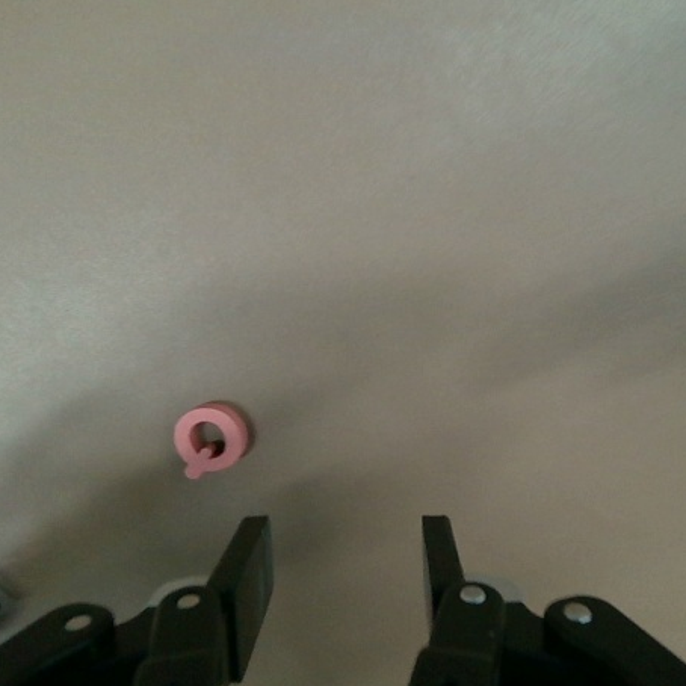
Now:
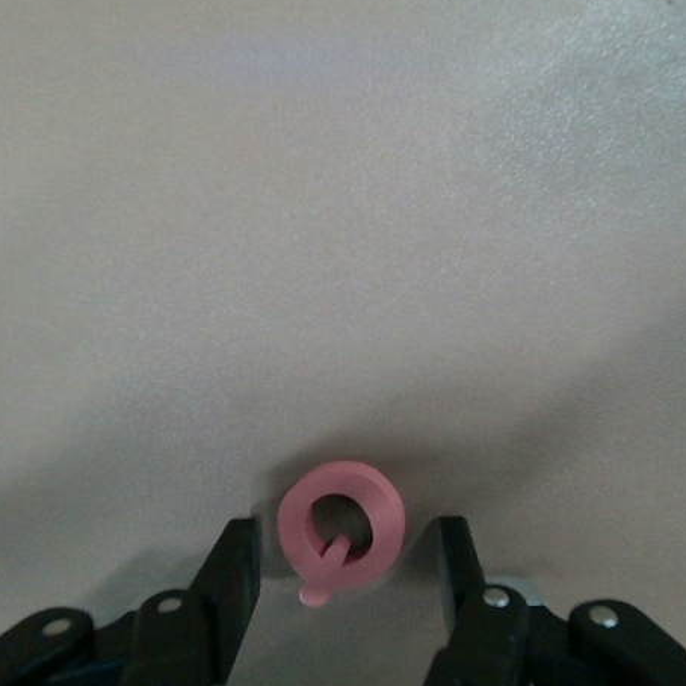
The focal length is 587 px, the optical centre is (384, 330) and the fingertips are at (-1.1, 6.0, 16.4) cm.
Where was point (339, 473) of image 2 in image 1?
[207, 411]
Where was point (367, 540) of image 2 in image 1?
[225, 446]
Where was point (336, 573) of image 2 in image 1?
[206, 462]
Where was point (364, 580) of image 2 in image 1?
[222, 466]
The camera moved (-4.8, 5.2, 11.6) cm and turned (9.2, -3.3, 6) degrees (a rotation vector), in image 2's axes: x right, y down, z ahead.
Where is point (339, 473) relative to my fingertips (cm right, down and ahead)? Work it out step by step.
Match in image 1: (207, 411)
Lens distortion: small
With the camera's turn undone = (207, 411) rotated by (-9.2, 3.3, -6) degrees = (252, 525)
Disparity in x = 252 − 339 = -87 px
Pixels from centre = 252 − 384 = -132 px
Depth = (focal length × move right − pixels from centre × move ahead) / disparity = (587 × (-4.8) − (-132) × 11.6) / (-87) = (-2817.6 − (-1531.2)) / (-87) = -1286.4 / (-87) = 14.8 cm
Right of the camera = (x − centre x) × depth / focal length = (339 − 384) × 14.8 / 587 = -1.1 cm
Down from the camera = (y − centre y) × depth / focal length = (473 − 330) × 14.8 / 587 = 3.6 cm
From the fingertips = (right, down, depth) − fingertips = (-1.1, 3.6, 14.8) − (-1.1, 6.0, 16.4) = (0.0, -2.4, -1.6) cm
Would the fingertips close on that exact spot? no
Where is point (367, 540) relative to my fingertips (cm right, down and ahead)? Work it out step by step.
Match in image 1: (225, 446)
Lens distortion: small
With the camera's turn undone = (225, 446) rotated by (-9.2, 3.3, -6) degrees = (272, 561)
Disparity in x = 272 − 367 = -95 px
Pixels from centre = 272 − 384 = -112 px
Depth = (focal length × move right − pixels from centre × move ahead) / disparity = (587 × (-4.8) − (-112) × 11.6) / (-95) = (-2817.6 − (-1299.2)) / (-95) = -1518.4 / (-95) = 16.0 cm
Right of the camera = (x − centre x) × depth / focal length = (367 − 384) × 16.0 / 587 = -0.5 cm
Down from the camera = (y − centre y) × depth / focal length = (540 − 330) × 16.0 / 587 = 5.7 cm
From the fingertips = (right, down, depth) − fingertips = (-0.5, 5.7, 16.0) − (-1.1, 6.0, 16.4) = (0.6, -0.3, -0.4) cm
Would the fingertips close on that exact spot? yes
